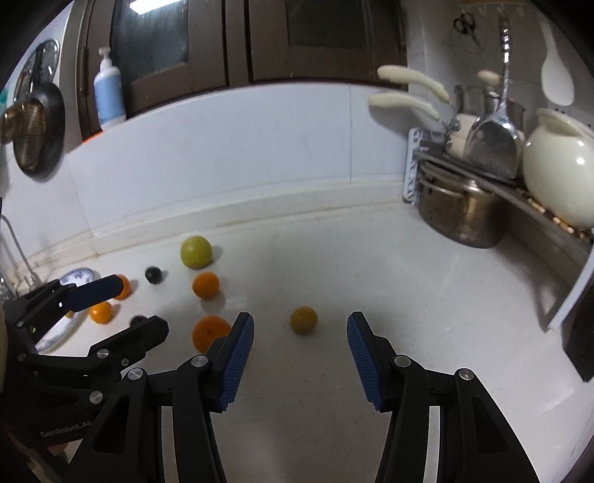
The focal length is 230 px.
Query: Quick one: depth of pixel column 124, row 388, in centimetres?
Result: 5.3 cm.
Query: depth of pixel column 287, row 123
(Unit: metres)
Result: 0.341 m.
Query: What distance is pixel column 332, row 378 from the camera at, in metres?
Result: 0.177 m.
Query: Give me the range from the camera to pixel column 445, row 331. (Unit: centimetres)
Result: 19.8 cm.
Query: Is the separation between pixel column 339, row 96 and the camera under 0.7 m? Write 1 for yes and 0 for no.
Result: 1
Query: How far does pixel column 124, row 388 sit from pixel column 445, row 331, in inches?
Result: 10.3 in.
